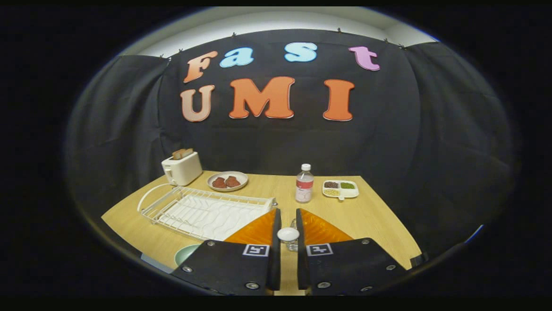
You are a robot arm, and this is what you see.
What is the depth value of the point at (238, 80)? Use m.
0.720 m.
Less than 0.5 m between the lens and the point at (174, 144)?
No
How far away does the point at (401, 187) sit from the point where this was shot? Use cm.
Estimated at 71.0 cm.
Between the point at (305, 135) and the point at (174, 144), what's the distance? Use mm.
It's about 906 mm.
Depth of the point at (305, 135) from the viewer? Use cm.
The camera is 76.0 cm from the point at (305, 135).
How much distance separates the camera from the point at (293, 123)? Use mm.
Close to 753 mm.
